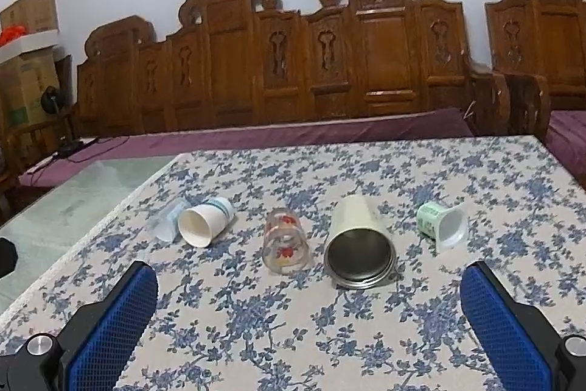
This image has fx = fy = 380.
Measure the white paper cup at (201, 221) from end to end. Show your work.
Real size ≈ 10.1 cm
Edges: (184, 239), (225, 198)
Size in the image = sqrt((225 - 184)^2 + (239 - 198)^2) = 58 px
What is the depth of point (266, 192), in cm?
76.7
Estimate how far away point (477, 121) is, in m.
1.20
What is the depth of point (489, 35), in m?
1.41
